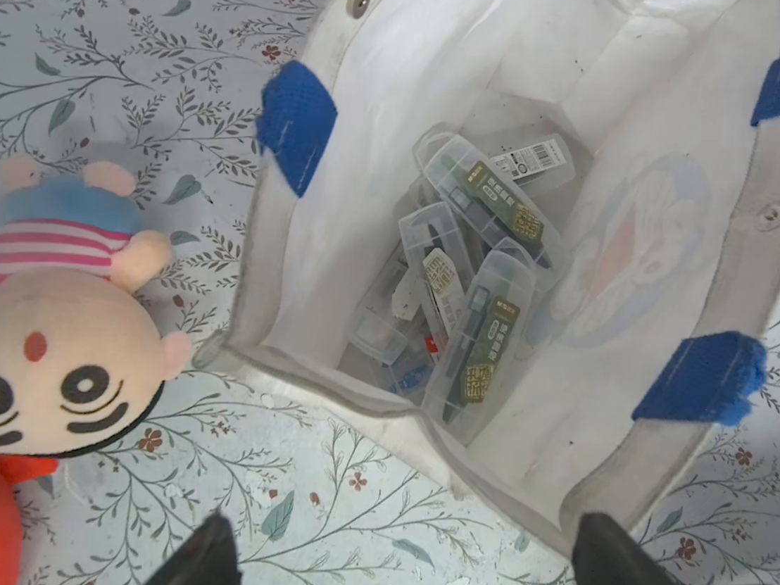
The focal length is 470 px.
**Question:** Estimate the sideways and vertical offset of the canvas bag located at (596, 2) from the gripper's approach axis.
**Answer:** 0.106 m right and 0.096 m up

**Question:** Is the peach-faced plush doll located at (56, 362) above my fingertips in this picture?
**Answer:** yes

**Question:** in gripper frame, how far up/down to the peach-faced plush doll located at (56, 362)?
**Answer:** 0.069 m down

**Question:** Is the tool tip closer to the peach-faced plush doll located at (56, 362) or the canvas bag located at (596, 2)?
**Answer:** the peach-faced plush doll

